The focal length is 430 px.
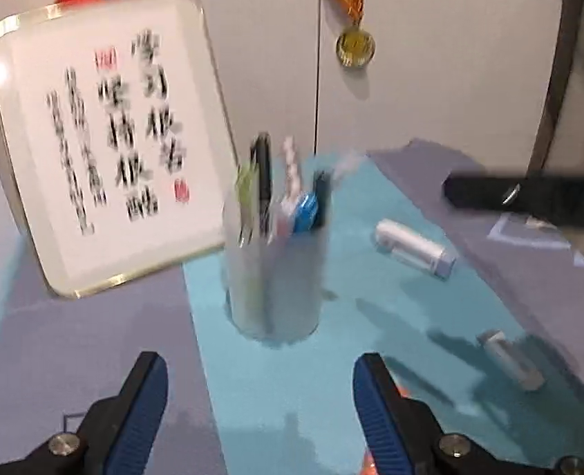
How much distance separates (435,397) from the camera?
10.16 inches

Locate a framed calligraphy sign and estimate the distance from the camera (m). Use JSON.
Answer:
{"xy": [116, 136], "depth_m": 0.319}

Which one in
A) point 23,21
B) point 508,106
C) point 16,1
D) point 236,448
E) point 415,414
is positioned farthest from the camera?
point 508,106

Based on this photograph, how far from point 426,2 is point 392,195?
40.9 centimetres

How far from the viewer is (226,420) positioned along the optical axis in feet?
0.796

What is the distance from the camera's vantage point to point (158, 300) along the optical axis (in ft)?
1.067

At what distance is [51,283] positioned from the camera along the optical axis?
305 mm

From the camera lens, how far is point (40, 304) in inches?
12.15

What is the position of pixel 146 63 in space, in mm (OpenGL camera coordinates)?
(-121, 148, -322)

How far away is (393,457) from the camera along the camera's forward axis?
8.2 cm

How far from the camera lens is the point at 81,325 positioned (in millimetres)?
296

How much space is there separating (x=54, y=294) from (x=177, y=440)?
6.99 inches

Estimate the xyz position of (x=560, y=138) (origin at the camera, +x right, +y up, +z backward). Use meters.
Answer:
(0.645, 0.241, -0.848)

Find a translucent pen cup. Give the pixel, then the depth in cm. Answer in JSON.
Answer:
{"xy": [275, 281], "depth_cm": 25.9}

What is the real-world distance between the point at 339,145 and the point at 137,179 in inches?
19.16

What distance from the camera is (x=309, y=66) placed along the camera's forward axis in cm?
65.4

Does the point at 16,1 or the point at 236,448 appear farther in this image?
the point at 16,1

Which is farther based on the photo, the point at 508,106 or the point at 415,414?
the point at 508,106

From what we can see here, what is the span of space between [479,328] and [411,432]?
259 millimetres
